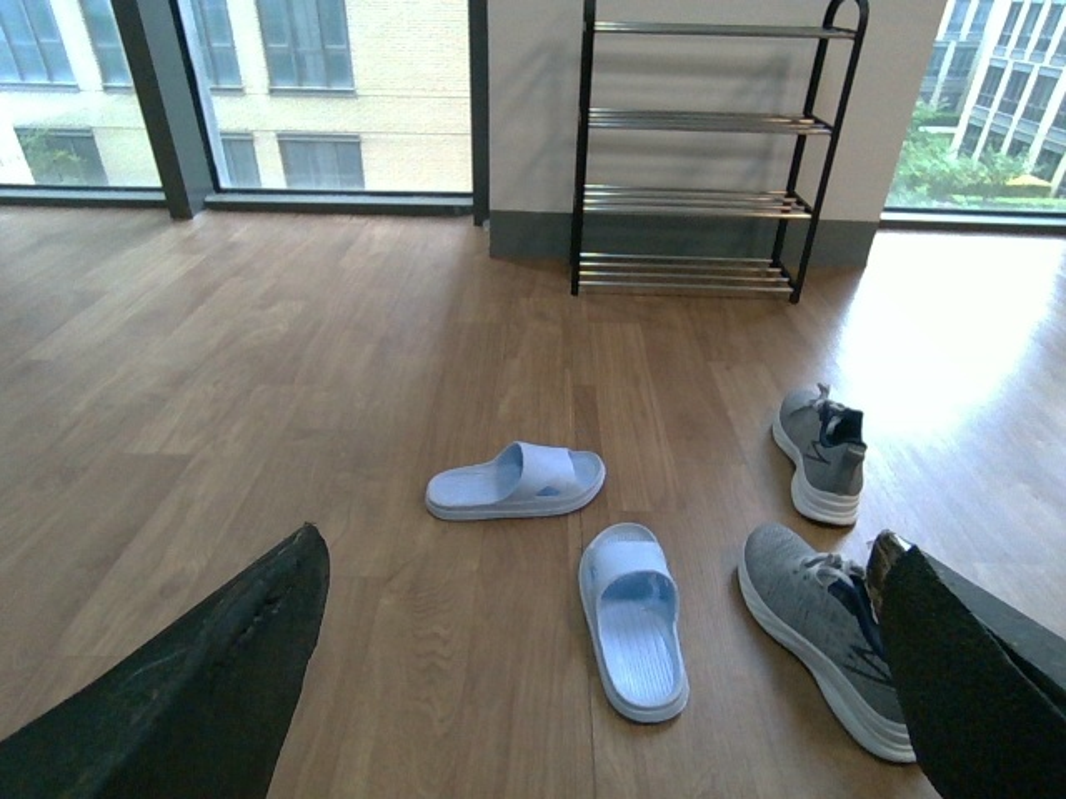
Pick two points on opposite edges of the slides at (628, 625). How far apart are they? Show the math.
Real size ~ 9.0 cm
Edges: (592, 634), (678, 614)
Size in pixels = sqrt((678 - 592)**2 + (634 - 614)**2) = 88 px
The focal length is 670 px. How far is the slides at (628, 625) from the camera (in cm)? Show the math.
Distance = focal length * real size / size in pixels = 670 * 9.0 / 88 = 68.5 cm
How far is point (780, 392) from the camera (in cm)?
109.7
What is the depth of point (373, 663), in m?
0.654
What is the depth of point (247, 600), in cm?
8.1
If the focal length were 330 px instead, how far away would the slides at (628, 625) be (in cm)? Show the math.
Distance = focal length * real size / size in pixels = 330 * 9.0 / 88 = 33.8 cm
